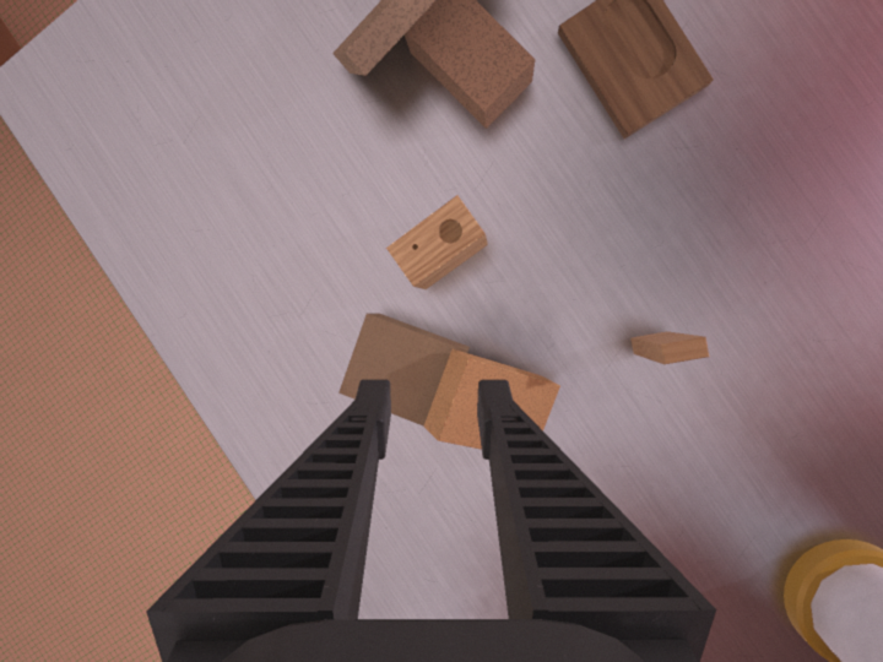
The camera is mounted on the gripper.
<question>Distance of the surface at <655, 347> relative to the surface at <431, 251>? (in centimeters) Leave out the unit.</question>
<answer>16</answer>
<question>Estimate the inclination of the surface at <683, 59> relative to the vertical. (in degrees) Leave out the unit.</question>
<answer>90</answer>
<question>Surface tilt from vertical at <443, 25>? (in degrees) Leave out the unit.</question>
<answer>90</answer>
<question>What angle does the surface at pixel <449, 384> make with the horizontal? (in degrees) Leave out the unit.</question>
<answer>56</answer>
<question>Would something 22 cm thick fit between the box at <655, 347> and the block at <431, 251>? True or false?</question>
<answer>False</answer>
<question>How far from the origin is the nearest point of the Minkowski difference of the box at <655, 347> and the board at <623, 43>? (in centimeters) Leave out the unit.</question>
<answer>15</answer>
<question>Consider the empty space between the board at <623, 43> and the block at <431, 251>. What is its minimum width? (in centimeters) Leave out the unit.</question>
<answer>13</answer>
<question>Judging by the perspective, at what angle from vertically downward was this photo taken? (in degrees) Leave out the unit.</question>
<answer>7</answer>
